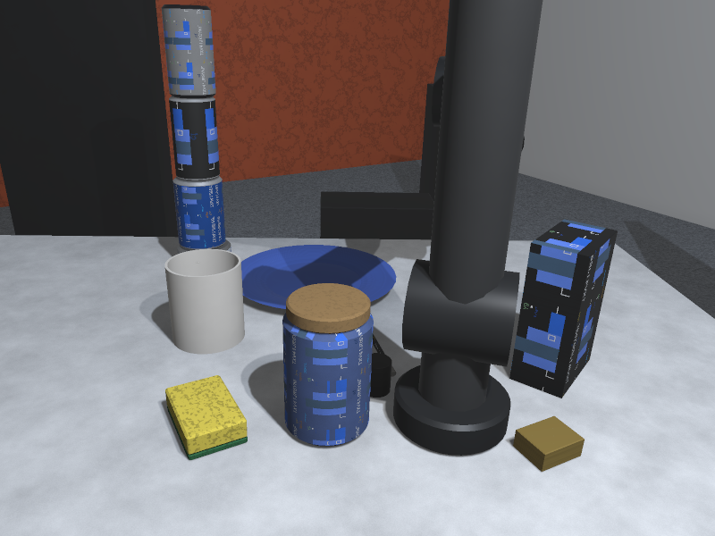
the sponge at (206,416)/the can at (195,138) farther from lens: The can
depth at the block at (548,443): 52.9 cm
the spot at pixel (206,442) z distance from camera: 52.5 cm
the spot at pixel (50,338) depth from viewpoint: 71.6 cm
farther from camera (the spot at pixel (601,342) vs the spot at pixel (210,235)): The spot at pixel (210,235)
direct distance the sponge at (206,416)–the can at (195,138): 45.6 cm
